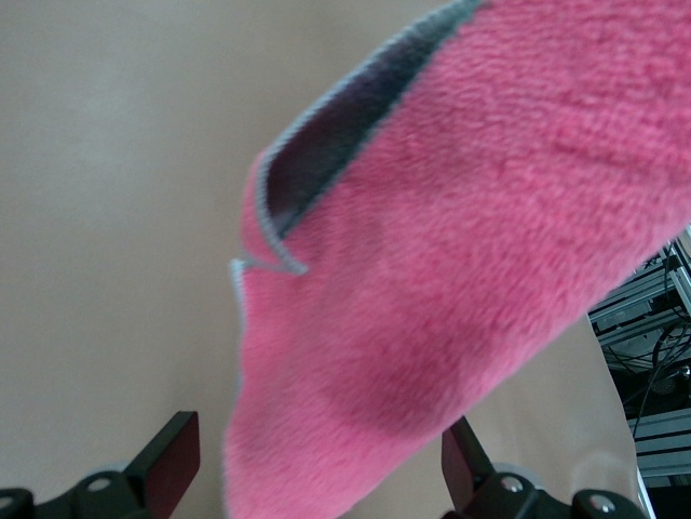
How far must I translate sideways so my jaws align with the towel at pixel (452, 280)?
Answer: 41 millimeters to the right.
Work out how far the towel at pixel (452, 280) is from the camera's viewpoint.
Answer: It's roughly 122 millimeters from the lens.
